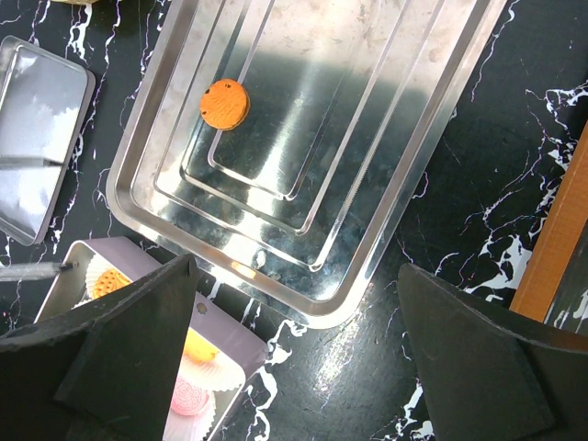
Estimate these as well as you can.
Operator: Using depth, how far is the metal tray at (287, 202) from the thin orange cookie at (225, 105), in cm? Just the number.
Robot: 9.9
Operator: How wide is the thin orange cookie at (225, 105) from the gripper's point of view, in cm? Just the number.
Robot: 4.2
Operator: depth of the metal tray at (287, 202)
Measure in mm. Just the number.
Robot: 305
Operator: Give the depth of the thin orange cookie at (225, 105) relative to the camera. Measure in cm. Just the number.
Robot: 30.8
